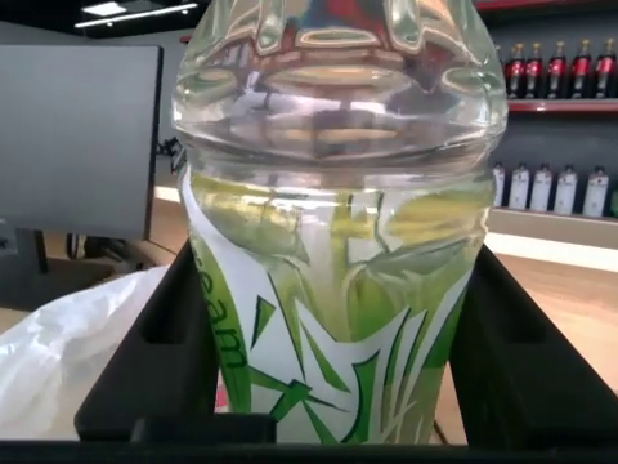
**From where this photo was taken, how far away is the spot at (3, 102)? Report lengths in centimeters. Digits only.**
65.6

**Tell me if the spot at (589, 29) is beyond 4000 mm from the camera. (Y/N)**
N

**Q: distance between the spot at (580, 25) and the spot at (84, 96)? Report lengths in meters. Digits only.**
1.839

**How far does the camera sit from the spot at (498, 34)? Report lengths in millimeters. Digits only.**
1797

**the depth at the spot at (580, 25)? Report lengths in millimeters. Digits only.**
1658

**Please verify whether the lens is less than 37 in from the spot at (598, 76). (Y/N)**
N

